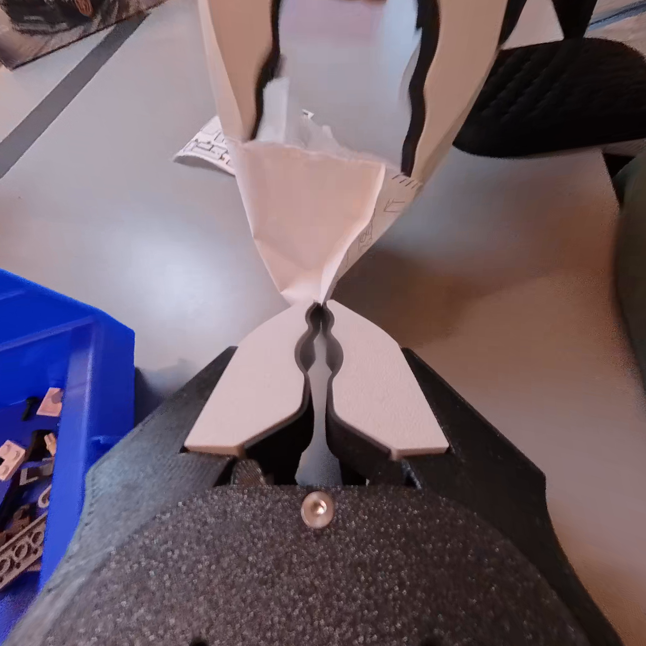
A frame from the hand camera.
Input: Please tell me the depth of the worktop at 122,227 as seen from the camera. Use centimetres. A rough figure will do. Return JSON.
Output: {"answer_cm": 24}
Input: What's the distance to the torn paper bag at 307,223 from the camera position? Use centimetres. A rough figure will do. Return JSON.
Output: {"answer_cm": 12}
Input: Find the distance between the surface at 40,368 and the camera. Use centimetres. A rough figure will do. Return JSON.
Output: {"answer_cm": 15}
